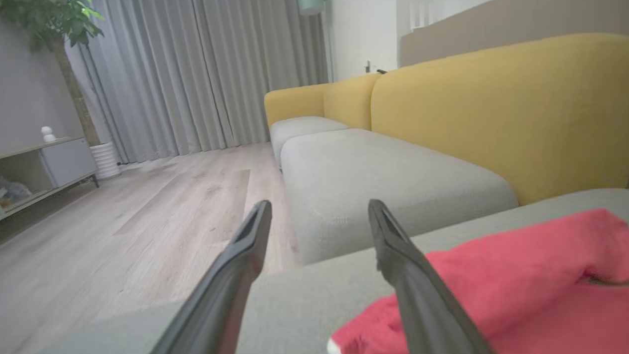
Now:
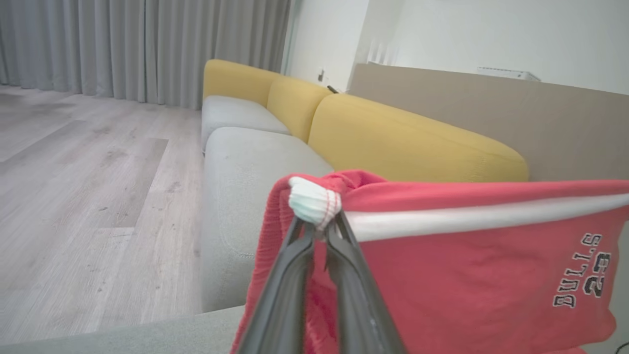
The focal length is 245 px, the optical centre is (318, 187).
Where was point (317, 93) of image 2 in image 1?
[368, 80]
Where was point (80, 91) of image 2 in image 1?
[177, 153]
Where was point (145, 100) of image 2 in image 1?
[225, 146]
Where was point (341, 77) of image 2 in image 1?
[388, 59]
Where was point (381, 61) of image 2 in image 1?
[426, 23]
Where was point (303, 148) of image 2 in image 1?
[368, 133]
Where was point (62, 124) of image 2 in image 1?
[171, 179]
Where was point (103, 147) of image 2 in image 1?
[203, 186]
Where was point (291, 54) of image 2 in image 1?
[334, 62]
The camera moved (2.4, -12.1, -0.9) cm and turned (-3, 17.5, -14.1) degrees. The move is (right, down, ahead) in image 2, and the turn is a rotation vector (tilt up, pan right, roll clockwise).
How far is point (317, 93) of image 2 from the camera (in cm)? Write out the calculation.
In image 1: (368, 80)
Lens distortion: small
Corrected for the turn = (368, 80) rotated by (3, -17.5, 14.1) degrees = (319, 74)
Disparity in y = 74 - 93 = -19 px
Pixels from centre = 74 - 187 = -113 px
Depth = (focal length * move down - pixels from centre * move ahead) / disparity = (245 * (-12.1) - (-113) * (-0.9)) / (-19) = (-2964.5 - 101.7) / (-19) = -3066.2 / (-19) = 161.4 cm
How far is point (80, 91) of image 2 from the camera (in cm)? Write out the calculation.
In image 1: (177, 153)
Lens distortion: too large to triangulate
Estimated depth ~ 256.4 cm
